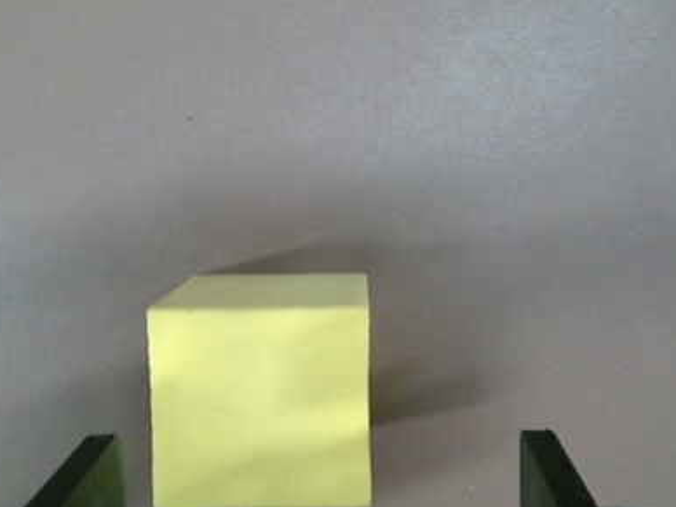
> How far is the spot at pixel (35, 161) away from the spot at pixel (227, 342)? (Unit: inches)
Approximately 4.5 inches.
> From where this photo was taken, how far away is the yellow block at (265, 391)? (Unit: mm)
Approximately 195 millimeters.
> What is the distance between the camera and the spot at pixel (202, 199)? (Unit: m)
Approximately 0.248 meters.
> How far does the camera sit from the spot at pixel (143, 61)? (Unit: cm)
Approximately 24.3 centimeters.
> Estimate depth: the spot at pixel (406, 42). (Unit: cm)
Approximately 23.7 centimeters.
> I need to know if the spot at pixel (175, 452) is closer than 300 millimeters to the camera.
Yep.
